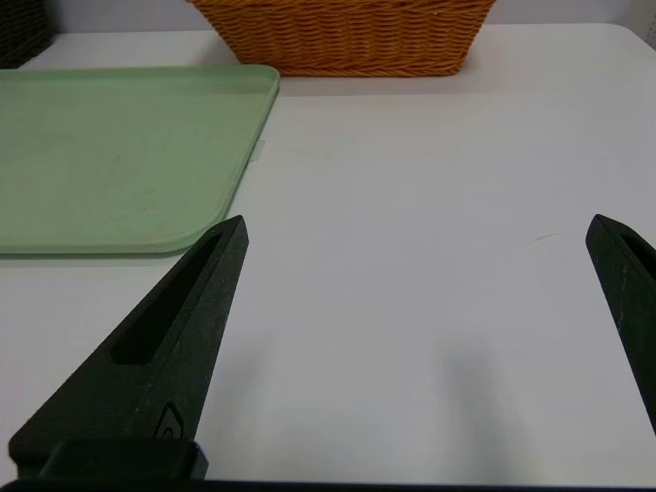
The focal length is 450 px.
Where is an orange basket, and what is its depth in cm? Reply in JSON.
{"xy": [320, 38], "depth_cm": 41.3}
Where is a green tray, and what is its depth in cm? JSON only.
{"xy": [92, 158], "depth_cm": 33.8}
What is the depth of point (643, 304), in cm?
10.1
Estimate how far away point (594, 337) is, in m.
0.212
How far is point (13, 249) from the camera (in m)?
0.257
